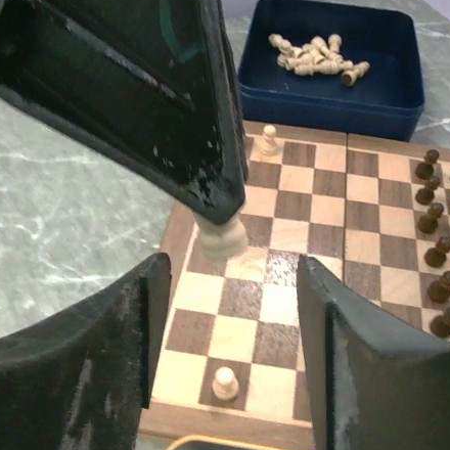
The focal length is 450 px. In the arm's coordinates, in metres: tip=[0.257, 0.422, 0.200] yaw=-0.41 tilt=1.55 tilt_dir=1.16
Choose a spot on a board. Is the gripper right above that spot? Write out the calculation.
Board: pixel (330, 209)
Where the gripper would land: (229, 407)
Gap right in the picture ~ 0.082 m
Gap up in the picture ~ 0.159 m
Picture right, in the arm's axes = (cos(yaw), sin(yaw)) = (cos(-0.41), sin(-0.41)) = (0.917, -0.399)
Picture up, in the arm's axes = (-sin(yaw), cos(yaw)) = (0.399, 0.917)
Move = gap right * picture right + gap up * picture up = 0.082 * (0.917, -0.399) + 0.159 * (0.399, 0.917) = (0.139, 0.113) m
Goal = tip + move = (0.257, 0.422) + (0.139, 0.113) = (0.396, 0.535) m
Distance to move = sqrt(0.139**2 + 0.113**2) = 0.179 m
Lined up (within 0.02 m)? 0.179 >= 0.02, so no
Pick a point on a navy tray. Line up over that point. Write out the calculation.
Navy tray: pixel (373, 108)
Where the gripper would land: (229, 407)
Gap right in the picture ~ 0.126 m
Gap up in the picture ~ 0.254 m
Picture right, in the arm's axes = (cos(yaw), sin(yaw)) = (cos(-0.41), sin(-0.41)) = (0.917, -0.399)
Picture up, in the arm's axes = (-sin(yaw), cos(yaw)) = (0.399, 0.917)
Move = gap right * picture right + gap up * picture up = 0.126 * (0.917, -0.399) + 0.254 * (0.399, 0.917) = (0.217, 0.183) m
Goal = tip + move = (0.257, 0.422) + (0.217, 0.183) = (0.474, 0.605) m
Distance to move = sqrt(0.217**2 + 0.183**2) = 0.284 m
Lined up to begin with (within 0.02 m)? 0.284 >= 0.02, so no
